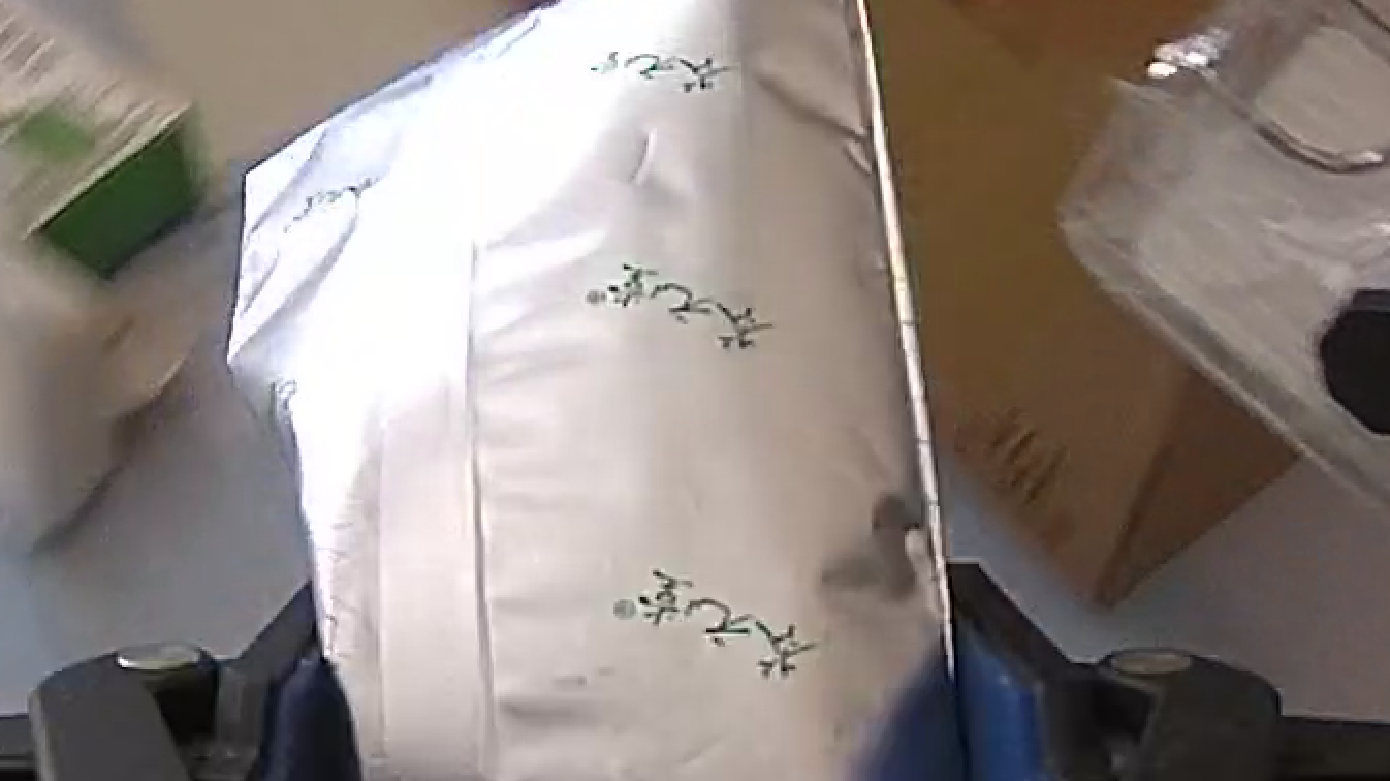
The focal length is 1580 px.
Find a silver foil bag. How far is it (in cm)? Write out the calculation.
Location: (569, 325)
Edges: (304, 517), (924, 421)
Size in the image = sqrt((924 - 304)^2 + (517 - 421)^2) = 627 px
Physical size: about 5.3 cm
Depth = focal length * physical size / size in the image = 1580 * 5.3 / 627 = 13.4 cm
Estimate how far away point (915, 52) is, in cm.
29.4
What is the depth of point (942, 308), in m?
0.336
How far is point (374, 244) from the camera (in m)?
0.144
